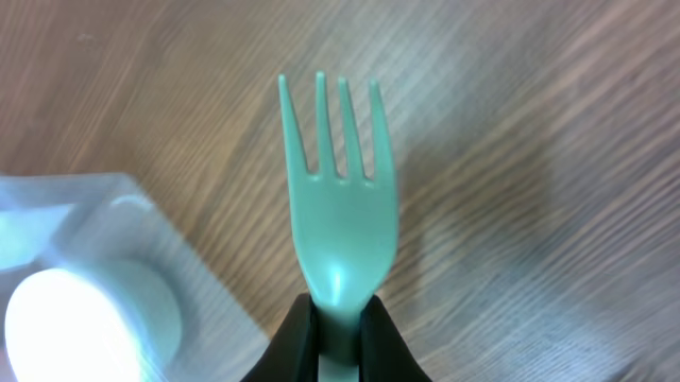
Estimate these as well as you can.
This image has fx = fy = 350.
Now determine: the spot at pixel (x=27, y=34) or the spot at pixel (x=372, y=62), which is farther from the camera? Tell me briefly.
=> The spot at pixel (x=27, y=34).
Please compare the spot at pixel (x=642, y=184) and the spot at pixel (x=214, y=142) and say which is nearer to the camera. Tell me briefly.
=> The spot at pixel (x=642, y=184), I think.
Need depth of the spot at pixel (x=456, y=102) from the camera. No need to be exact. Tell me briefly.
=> The camera is 21 cm from the spot at pixel (x=456, y=102).
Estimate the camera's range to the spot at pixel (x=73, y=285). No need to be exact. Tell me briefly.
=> Around 23 cm.
